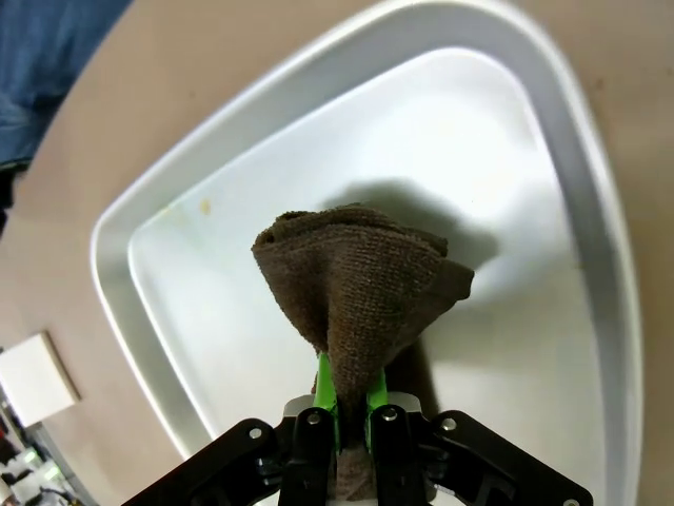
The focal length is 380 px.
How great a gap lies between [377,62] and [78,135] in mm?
256

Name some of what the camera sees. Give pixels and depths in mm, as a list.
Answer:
- cloth [358, 274]: 112 mm
- tray [212, 349]: 238 mm

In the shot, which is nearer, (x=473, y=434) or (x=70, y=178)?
(x=473, y=434)

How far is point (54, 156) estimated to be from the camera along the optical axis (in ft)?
0.920

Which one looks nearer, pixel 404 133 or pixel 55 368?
pixel 404 133

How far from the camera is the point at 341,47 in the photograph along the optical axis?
13.0 cm

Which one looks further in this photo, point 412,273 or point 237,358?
point 237,358

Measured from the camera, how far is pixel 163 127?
8.07 inches

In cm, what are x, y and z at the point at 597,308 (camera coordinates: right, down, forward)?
(10.5, 1.9, 12.8)

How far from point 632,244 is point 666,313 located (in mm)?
36

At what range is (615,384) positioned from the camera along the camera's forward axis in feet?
0.426

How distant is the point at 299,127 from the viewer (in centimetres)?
16.5

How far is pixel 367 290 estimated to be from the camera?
0.110 m

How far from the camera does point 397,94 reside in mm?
143

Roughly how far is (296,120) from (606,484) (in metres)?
0.245

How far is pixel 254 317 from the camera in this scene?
212 millimetres

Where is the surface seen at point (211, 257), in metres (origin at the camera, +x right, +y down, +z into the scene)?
(-0.072, -0.002, 0.214)

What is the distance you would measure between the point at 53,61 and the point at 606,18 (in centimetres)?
48.2
